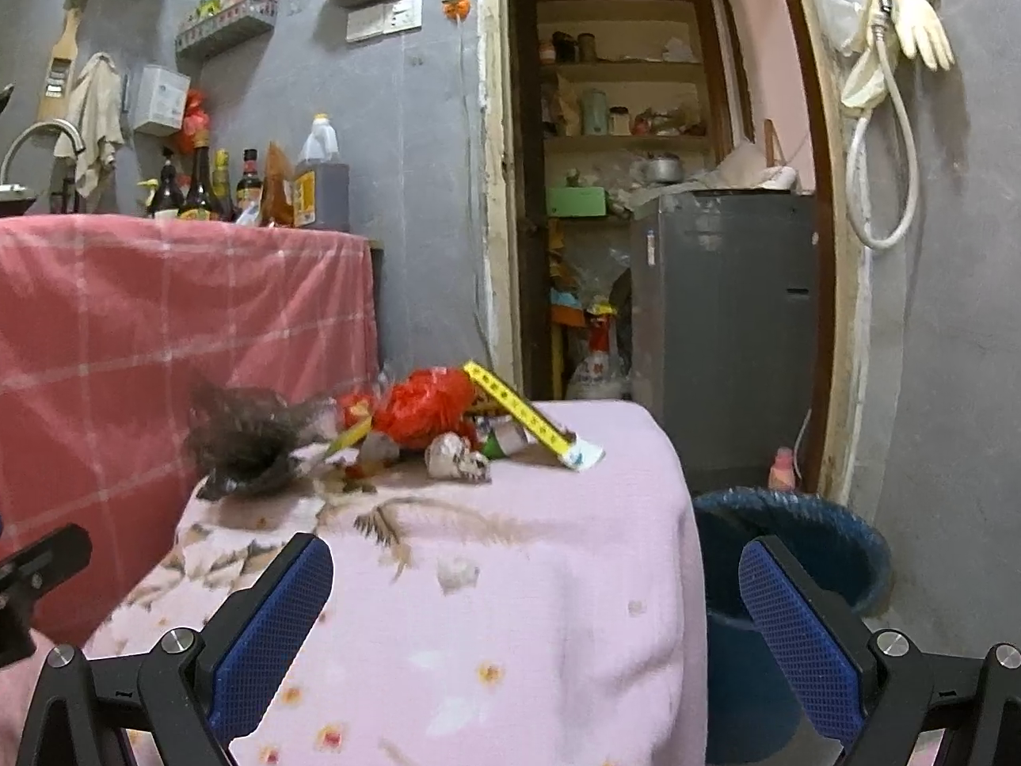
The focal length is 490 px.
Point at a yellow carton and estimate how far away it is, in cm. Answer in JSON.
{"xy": [526, 413], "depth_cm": 42.6}
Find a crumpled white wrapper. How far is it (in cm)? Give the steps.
Location: (456, 459)
Endpoints: (424, 454), (488, 460)
Size in the image = sqrt((488 - 424)^2 + (460 - 454)^2) = 64 px
Physical size ≈ 5.3 cm
Distance from the camera = focal length * physical size / size in the image = 490 * 5.3 / 64 = 40.6 cm
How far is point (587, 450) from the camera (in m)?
0.442
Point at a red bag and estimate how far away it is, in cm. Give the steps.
Location: (428, 405)
Endpoints: (373, 409), (470, 409)
Size in the image = 470 - 373 = 97 px
Physical size ≈ 8.0 cm
Distance from the camera = focal length * physical size / size in the image = 490 * 8.0 / 97 = 40.4 cm
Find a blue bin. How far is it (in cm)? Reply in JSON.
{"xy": [744, 689], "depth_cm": 37.8}
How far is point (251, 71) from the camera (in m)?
0.819
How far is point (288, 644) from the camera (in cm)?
8.2
